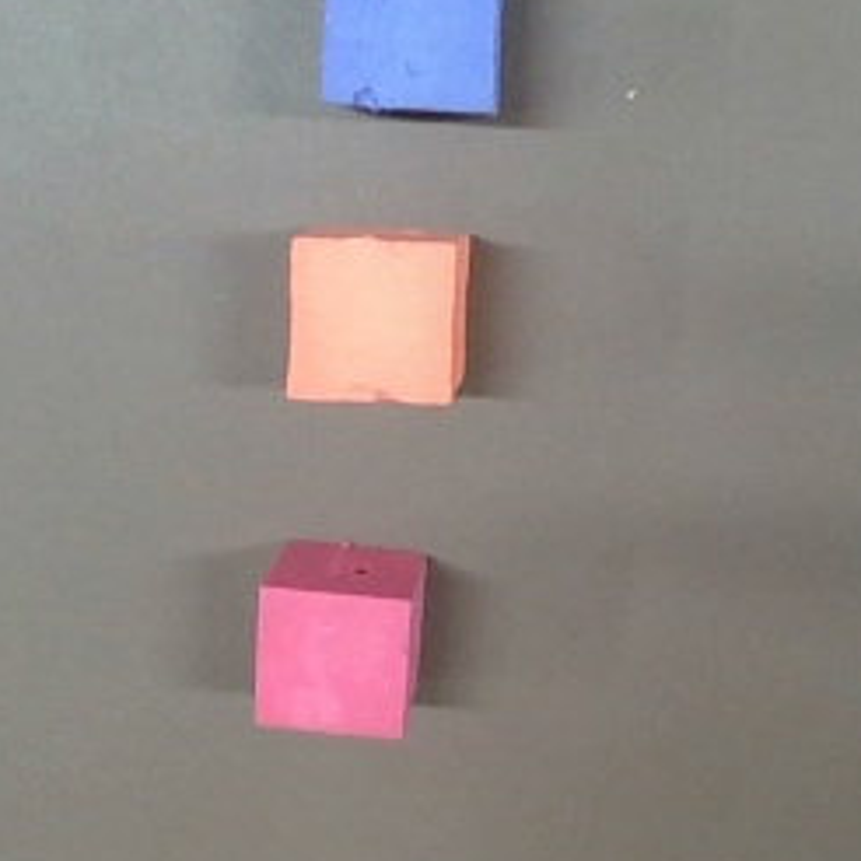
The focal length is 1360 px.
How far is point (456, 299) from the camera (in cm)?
50.7
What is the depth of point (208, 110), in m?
0.540
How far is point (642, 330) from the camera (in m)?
0.556
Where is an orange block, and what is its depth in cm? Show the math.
Location: (379, 299)
Opposite edges: (293, 314), (464, 319)
Span in pixels = √((464 − 293)² + (319 − 314)²) = 171 px
Real span ≈ 6.3 cm
Distance = focal length × real span / span in pixels = 1360 × 6.3 / 171 = 50.1 cm
